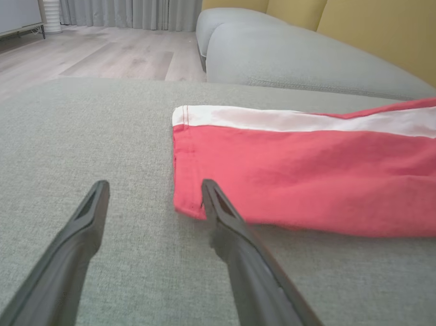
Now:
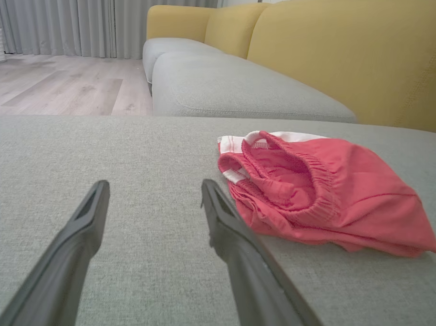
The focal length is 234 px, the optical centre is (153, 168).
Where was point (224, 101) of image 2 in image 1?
[296, 74]
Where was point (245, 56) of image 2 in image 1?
[315, 28]
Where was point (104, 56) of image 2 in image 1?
[155, 28]
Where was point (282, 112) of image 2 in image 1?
[362, 89]
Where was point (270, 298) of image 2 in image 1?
on the gripper
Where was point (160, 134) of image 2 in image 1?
[237, 100]
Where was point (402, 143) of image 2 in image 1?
out of view
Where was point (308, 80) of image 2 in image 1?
[392, 57]
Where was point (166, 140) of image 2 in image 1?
[243, 105]
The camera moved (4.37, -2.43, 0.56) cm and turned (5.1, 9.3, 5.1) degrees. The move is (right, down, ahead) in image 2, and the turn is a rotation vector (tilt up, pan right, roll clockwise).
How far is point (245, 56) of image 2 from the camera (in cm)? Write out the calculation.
Same point in image 1: (315, 28)
Lens distortion: too large to triangulate
Depth ~ 157.3 cm
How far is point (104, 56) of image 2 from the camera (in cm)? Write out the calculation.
Same point in image 1: (155, 28)
Lens distortion: small
Corrected for the turn = (155, 28) rotated by (-5.1, -9.3, -5.1) degrees = (106, 55)
Shift in x = 106 - 104 = 2 px, too small to triangulate
Depth ~ 339.7 cm
